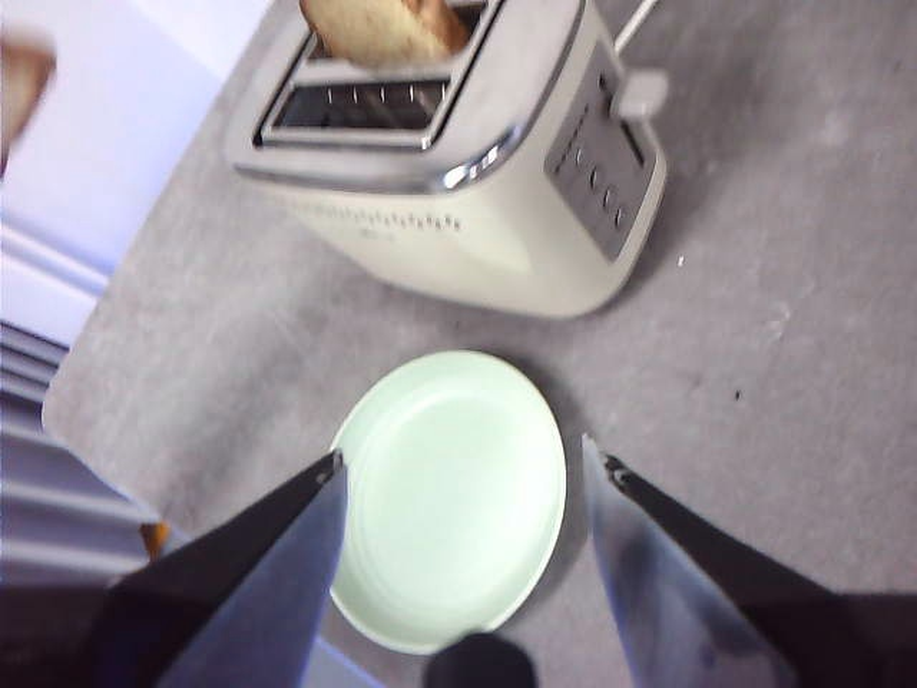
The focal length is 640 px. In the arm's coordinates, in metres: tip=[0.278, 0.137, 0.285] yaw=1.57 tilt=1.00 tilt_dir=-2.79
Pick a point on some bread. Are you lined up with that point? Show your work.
Bread: pixel (364, 32)
Where the gripper would land if lowered straight down: (711, 630)
Gap right in the picture ≈ -0.112 m
Gap up in the picture ≈ 0.321 m
Picture right, in the arm's axes = (cos(yaw), sin(yaw)) = (cos(1.57), sin(1.57)) = (0.001, 1.000)
Picture up, in the arm's axes = (-sin(yaw), cos(yaw)) = (-1.000, 0.001)
Move = gap right × picture right + gap up × picture up = -0.112 × (0.001, 1.000) + 0.321 × (-1.000, 0.001) = (-0.321, -0.112) m
Goal = tip + move = (0.278, 0.137) + (-0.321, -0.112) = (-0.043, 0.025) m
Distance to move = √((-0.321)² + (-0.112)²) = 0.340 m
Lined up (within 0.02 m)? 0.340 ≥ 0.02, so no
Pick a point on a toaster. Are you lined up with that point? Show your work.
Toaster: pixel (485, 178)
Where the gripper would land if lowered straight down: (711, 630)
Gap right in the picture ≈ -0.041 m
Gap up in the picture ≈ 0.185 m
Picture right, in the arm's axes = (cos(yaw), sin(yaw)) = (cos(1.57), sin(1.57)) = (0.001, 1.000)
Picture up, in the arm's axes = (-sin(yaw), cos(yaw)) = (-1.000, 0.001)
Move = gap right × picture right + gap up × picture up = -0.041 × (0.001, 1.000) + 0.185 × (-1.000, 0.001) = (-0.185, -0.041) m
Goal = tip + move = (0.278, 0.137) + (-0.185, -0.041) = (0.093, 0.096) m
Distance to move = √((-0.185)² + (-0.041)²) = 0.189 m
Lined up (within 0.02 m)? 0.189 ≥ 0.02, so no
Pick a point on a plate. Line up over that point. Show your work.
Plate: pixel (450, 445)
Where the gripper would land if lowered straight down: (711, 630)
Gap right in the picture ≈ -0.159 m
Gap up in the picture ≈ 0.132 m
Picture right, in the arm's axes = (cos(yaw), sin(yaw)) = (cos(1.57), sin(1.57)) = (0.001, 1.000)
Picture up, in the arm's axes = (-sin(yaw), cos(yaw)) = (-1.000, 0.001)
Move = gap right × picture right + gap up × picture up = -0.159 × (0.001, 1.000) + 0.132 × (-1.000, 0.001) = (-0.132, -0.159) m
Goal = tip + move = (0.278, 0.137) + (-0.132, -0.159) = (0.146, -0.022) m
Distance to move = √((-0.132)² + (-0.159)²) = 0.207 m
Already lined up (within 0.02 m)? 0.207 ≥ 0.02, so no
